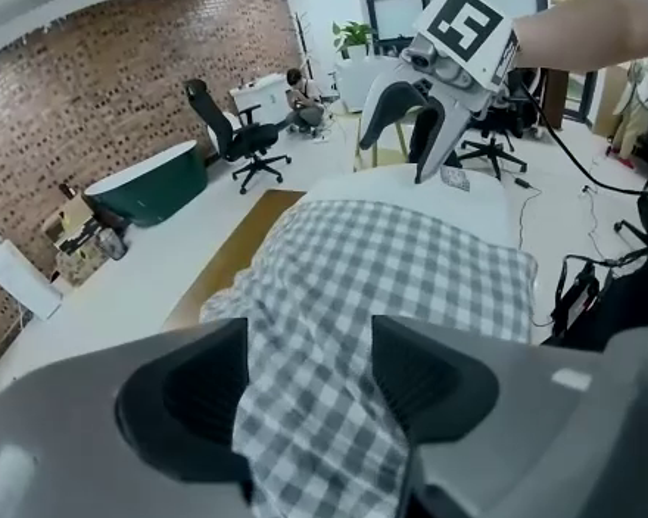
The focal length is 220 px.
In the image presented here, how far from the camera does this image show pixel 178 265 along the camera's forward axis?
1.598 m

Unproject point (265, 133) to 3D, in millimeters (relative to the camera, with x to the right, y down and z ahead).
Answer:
(-544, -1173, 1836)

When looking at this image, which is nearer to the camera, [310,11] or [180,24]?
[180,24]

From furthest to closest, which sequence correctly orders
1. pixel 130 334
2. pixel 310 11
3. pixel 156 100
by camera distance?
pixel 310 11 > pixel 156 100 > pixel 130 334

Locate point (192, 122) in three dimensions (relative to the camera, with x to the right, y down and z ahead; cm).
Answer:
(-175.6, -175.2, 231.0)

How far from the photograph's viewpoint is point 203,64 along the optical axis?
204.4 cm

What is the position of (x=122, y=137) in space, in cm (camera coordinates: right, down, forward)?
(-225.7, -125.6, 169.2)

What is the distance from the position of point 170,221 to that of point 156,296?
3.115 feet

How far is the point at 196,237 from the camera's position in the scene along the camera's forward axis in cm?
178.2

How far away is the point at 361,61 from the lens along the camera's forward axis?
877 millimetres

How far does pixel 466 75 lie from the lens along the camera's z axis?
0.450 feet

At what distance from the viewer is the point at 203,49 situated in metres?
1.931

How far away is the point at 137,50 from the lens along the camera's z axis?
4.336ft

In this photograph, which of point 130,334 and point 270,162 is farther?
point 270,162

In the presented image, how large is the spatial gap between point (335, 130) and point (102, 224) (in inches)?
121.32

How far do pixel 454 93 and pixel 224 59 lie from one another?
3.745 m

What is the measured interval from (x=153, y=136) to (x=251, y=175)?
142.6cm

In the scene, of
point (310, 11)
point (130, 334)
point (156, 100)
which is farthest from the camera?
point (310, 11)

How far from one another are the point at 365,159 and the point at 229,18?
10.522 ft

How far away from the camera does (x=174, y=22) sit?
4.713 feet

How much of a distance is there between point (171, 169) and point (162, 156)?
28.7 cm

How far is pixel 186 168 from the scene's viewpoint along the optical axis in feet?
6.559
